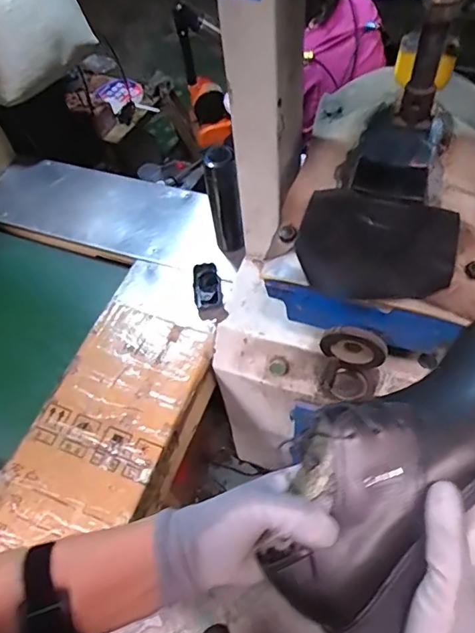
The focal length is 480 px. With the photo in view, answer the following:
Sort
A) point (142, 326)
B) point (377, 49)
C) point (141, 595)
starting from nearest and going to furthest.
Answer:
point (141, 595), point (142, 326), point (377, 49)

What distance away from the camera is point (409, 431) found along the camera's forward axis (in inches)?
13.80

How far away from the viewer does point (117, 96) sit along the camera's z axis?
1867mm

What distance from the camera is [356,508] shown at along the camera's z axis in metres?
0.335

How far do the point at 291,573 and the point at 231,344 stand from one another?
0.573 metres

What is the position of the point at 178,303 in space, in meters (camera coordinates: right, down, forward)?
(-0.120, -0.027, 0.982)

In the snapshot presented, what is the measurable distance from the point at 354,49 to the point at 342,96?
557mm

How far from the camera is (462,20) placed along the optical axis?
1533 millimetres

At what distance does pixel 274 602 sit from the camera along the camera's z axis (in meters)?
1.325

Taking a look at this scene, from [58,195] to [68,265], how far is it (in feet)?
0.596

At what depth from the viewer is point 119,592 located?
344mm

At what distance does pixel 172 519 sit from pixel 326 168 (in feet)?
1.890

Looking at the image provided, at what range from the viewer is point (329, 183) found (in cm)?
73.2

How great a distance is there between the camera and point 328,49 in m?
1.258

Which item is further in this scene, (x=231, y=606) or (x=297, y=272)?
(x=231, y=606)

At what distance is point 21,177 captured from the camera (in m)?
1.262

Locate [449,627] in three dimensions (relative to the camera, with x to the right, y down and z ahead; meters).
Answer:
(0.127, 0.186, 0.282)

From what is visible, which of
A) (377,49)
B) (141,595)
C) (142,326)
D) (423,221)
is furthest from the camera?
(377,49)

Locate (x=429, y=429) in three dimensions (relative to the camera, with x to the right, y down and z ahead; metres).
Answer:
(0.145, 0.085, 0.357)

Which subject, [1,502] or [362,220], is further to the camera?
[1,502]

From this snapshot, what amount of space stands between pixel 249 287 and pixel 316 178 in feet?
0.817

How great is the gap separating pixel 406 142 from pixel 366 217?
6.45 inches

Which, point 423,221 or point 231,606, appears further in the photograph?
point 231,606
